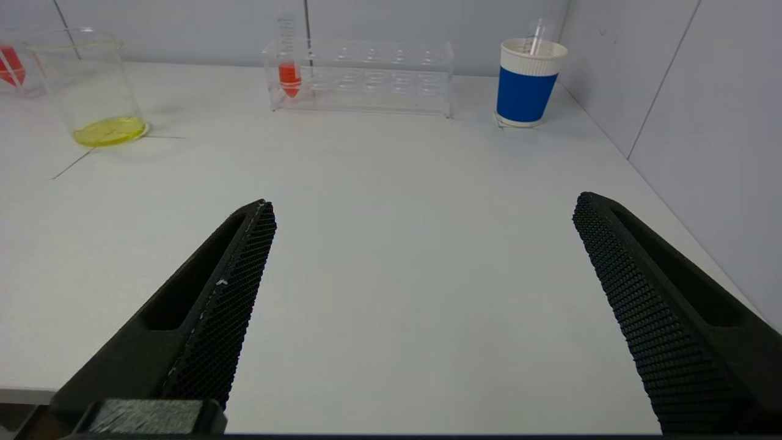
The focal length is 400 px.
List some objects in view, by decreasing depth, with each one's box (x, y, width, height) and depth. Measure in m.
1. clear plastic tube: [521, 18, 33, 38], 0.633 m
2. clear test tube rack: [263, 40, 191, 77], 0.524 m
3. plastic centrifuge tube: [277, 10, 24, 88], 0.502 m
4. blue paper cup: [497, 38, 71, 89], 0.464 m
5. clear beaker: [24, 28, 124, 119], 0.387 m

